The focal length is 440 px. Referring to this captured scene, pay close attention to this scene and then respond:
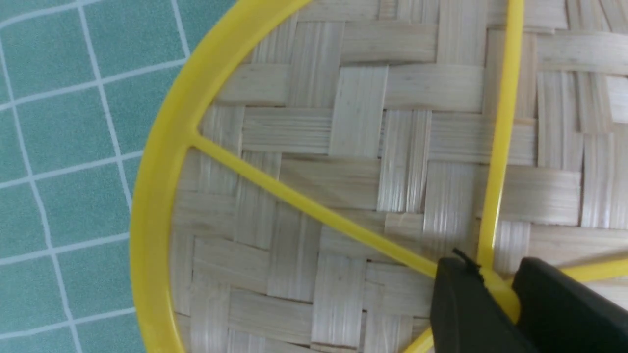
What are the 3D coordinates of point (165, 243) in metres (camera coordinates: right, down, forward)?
(-0.052, 0.022, 0.155)

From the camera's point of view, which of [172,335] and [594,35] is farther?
[172,335]

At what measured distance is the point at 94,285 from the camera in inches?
9.12

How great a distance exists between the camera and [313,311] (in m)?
0.146

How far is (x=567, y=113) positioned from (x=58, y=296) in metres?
0.247

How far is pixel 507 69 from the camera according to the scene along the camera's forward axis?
5.27 inches

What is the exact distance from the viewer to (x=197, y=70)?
14.9cm

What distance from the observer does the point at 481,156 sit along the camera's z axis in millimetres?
135

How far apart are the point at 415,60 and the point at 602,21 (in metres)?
0.055

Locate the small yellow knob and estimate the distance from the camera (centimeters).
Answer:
(505,294), 11.3 centimeters

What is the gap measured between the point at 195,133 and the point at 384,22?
0.072 meters

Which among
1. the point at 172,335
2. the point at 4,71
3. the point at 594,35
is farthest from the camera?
the point at 4,71

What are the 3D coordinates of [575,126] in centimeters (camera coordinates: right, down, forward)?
(7.7, -1.6, 13.2)

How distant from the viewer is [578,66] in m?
0.132

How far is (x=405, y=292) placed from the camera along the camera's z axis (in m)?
0.140

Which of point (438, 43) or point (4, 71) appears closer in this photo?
point (438, 43)

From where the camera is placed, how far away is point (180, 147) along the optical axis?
152 millimetres

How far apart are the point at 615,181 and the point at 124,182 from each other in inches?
8.19
